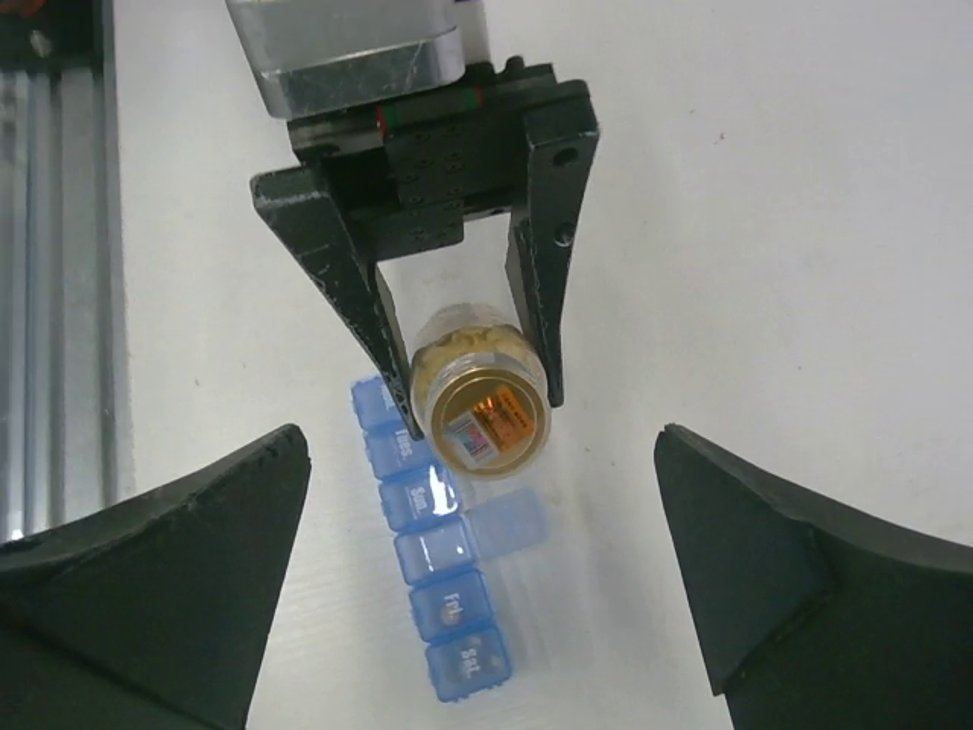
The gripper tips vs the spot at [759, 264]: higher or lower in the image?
Lower
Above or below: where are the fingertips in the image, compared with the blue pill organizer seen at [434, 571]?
Above
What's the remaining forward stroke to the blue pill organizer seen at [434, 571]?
3.2 centimetres
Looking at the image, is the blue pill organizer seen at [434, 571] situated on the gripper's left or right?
Left
